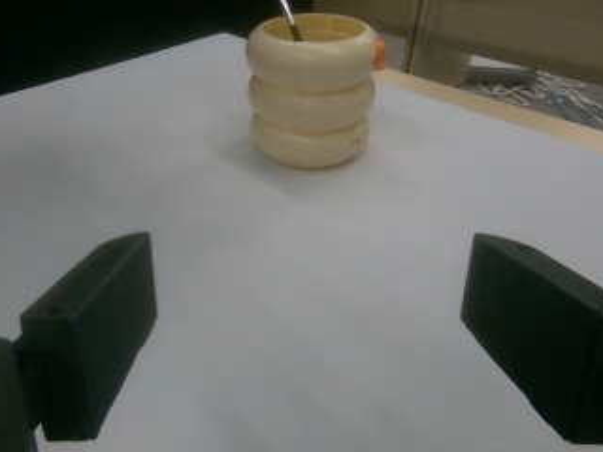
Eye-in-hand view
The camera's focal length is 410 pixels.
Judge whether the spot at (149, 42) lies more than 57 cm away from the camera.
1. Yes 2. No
1

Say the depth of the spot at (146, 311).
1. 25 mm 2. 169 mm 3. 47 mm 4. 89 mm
4

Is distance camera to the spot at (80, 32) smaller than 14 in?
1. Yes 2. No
2

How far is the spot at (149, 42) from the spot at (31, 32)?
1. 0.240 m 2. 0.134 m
1

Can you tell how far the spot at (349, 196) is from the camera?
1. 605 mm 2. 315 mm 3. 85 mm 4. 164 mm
2

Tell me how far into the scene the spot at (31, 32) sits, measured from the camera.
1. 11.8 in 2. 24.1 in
2

